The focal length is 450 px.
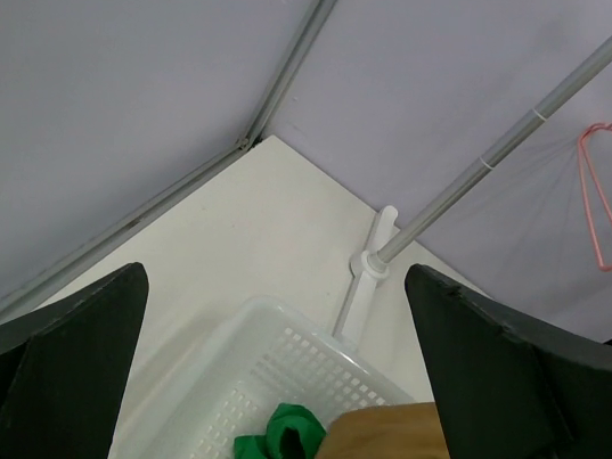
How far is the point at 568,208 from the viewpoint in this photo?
29.14 inches

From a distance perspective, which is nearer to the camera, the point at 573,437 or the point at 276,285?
the point at 573,437

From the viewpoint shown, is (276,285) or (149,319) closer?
(149,319)

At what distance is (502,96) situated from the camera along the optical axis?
0.691m

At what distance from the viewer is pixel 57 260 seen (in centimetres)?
51.7

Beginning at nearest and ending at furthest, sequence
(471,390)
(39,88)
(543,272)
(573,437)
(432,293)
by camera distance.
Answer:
(573,437) → (471,390) → (432,293) → (39,88) → (543,272)

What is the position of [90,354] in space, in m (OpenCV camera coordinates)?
(-0.052, 0.030, 0.105)

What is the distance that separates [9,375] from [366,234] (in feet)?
2.439

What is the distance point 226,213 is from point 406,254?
353 mm

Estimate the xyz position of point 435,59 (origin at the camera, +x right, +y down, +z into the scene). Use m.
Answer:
(0.203, -0.267, 0.698)

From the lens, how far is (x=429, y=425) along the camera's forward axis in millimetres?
323

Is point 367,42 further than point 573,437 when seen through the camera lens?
Yes

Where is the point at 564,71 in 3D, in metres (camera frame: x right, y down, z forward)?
(0.370, -0.227, 0.643)

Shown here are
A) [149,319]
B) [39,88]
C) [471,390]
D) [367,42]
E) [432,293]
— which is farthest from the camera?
[367,42]

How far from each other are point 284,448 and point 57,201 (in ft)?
1.077

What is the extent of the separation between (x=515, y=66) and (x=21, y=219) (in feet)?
2.220

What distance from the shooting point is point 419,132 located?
0.766m

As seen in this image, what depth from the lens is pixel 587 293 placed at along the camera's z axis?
2.626 ft

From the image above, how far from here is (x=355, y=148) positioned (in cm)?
82.4

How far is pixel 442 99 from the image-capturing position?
0.725 metres

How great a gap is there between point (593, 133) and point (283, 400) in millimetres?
590

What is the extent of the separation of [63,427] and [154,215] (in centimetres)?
55.5

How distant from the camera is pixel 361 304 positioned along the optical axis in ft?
2.091
